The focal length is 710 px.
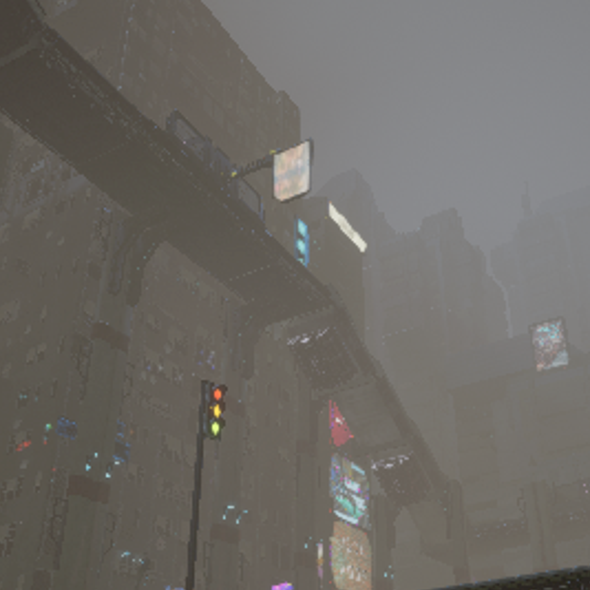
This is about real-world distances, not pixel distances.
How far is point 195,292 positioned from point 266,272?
1431cm

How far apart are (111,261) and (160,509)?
1773 centimetres

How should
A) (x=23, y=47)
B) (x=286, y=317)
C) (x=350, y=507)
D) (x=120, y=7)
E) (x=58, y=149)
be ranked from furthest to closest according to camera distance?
(x=350, y=507) → (x=120, y=7) → (x=286, y=317) → (x=58, y=149) → (x=23, y=47)

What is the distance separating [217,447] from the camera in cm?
4726

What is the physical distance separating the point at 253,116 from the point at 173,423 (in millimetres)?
38949

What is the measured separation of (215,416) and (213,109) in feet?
159

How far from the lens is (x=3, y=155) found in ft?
167

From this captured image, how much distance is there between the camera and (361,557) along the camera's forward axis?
225 ft

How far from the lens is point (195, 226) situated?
46276 millimetres

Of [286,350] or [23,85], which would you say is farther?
[286,350]

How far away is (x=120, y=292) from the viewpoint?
45.0 metres

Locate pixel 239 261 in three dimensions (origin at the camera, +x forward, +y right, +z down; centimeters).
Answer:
(4895, -318, -174)

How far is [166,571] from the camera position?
48.8 m

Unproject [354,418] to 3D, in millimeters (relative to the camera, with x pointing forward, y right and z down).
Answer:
(58978, 5210, 10655)

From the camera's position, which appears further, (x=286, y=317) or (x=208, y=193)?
(x=286, y=317)

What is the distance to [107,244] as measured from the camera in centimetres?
4545

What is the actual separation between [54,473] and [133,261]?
520 inches

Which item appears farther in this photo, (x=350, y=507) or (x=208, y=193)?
(x=350, y=507)

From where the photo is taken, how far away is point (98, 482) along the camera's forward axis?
3797cm

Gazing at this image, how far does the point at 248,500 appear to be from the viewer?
58.7 m

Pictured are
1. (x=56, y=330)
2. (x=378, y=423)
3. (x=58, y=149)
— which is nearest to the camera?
(x=58, y=149)

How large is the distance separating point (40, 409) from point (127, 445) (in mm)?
6579

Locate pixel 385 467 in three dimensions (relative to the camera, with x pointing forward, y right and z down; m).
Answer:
(59.29, 7.91, 15.05)
